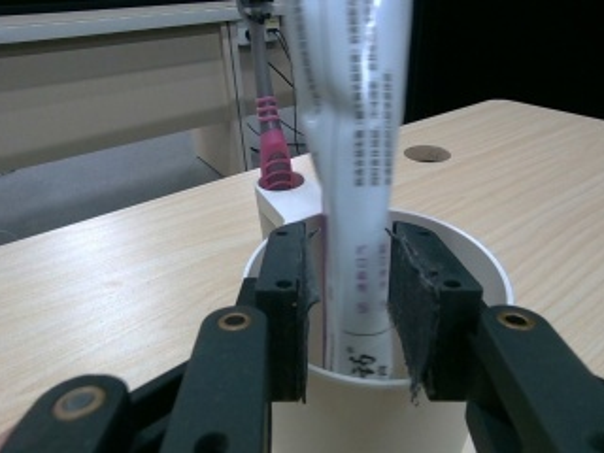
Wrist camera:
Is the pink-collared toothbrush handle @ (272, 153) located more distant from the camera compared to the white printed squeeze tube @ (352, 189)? Yes.
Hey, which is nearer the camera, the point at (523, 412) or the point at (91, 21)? The point at (523, 412).
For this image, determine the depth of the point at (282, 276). 8.0 centimetres.
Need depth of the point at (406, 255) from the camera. 8.8 centimetres.
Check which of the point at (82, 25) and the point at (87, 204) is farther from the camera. The point at (87, 204).
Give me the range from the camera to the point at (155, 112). 142.6 centimetres.
